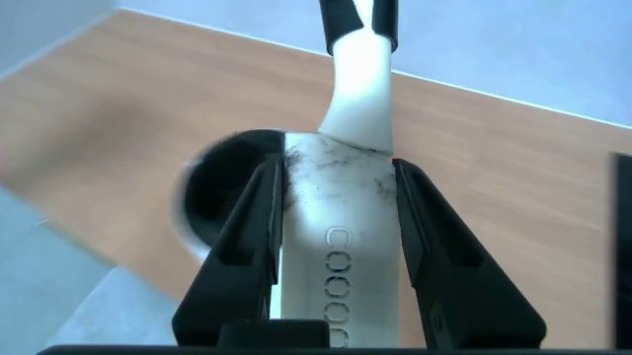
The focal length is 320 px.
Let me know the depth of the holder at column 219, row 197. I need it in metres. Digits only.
0.322
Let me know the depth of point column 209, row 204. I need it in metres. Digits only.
0.318
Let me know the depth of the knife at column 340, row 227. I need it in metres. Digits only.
0.122
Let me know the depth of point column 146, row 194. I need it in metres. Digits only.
0.579
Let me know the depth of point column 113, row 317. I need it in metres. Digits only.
1.263
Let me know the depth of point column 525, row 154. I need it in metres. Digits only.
0.562
